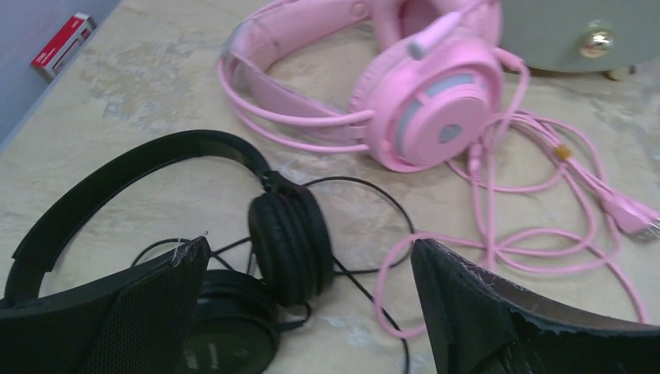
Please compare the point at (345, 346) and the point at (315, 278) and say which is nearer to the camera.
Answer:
the point at (315, 278)
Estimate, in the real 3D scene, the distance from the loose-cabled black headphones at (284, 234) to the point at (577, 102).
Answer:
31.9 centimetres
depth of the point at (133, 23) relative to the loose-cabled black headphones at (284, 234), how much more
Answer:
14.8 centimetres
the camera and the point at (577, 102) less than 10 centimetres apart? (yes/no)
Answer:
no
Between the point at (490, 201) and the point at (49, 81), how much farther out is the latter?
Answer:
4.7 centimetres
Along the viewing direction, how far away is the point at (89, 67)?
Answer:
29.2 centimetres
